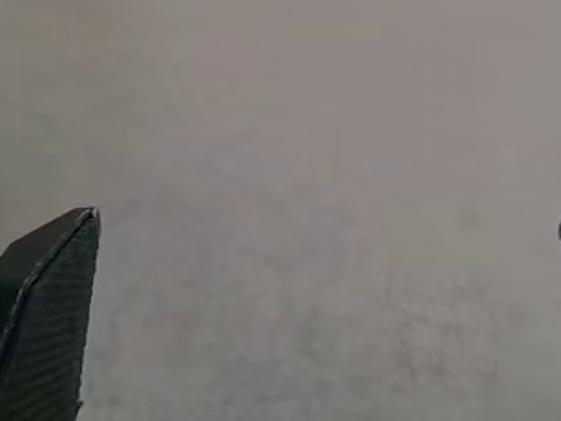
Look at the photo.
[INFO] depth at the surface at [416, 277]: 213 millimeters
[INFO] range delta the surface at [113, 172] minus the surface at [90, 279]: 122 millimeters
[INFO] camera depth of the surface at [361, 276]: 212 millimeters
